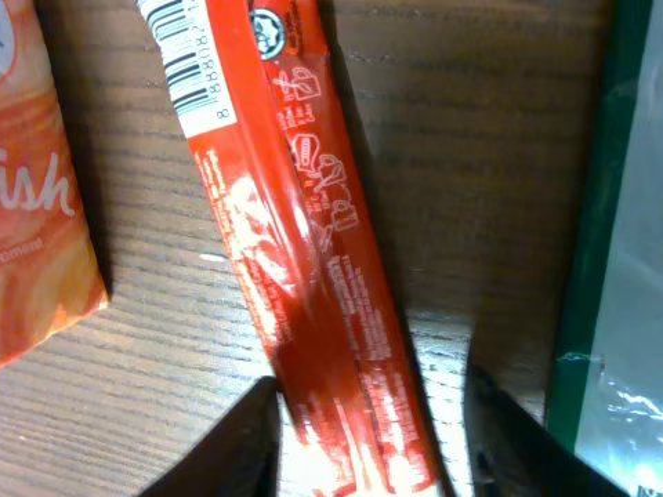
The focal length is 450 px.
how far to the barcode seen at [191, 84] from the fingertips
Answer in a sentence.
The gap between the jaw tips and the barcode seen at [191, 84] is about 7.1 centimeters.
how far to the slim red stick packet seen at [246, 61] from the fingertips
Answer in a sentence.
The gap between the jaw tips and the slim red stick packet seen at [246, 61] is about 7.1 centimeters.
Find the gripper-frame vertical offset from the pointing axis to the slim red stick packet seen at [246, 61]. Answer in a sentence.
In the gripper frame, the vertical correction needed to align with the slim red stick packet seen at [246, 61] is 6.8 centimeters up.
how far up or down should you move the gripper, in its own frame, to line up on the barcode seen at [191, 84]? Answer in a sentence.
The TCP, moving up or down in the gripper's own frame to center on the barcode seen at [191, 84], needs to go 6.5 centimeters up.
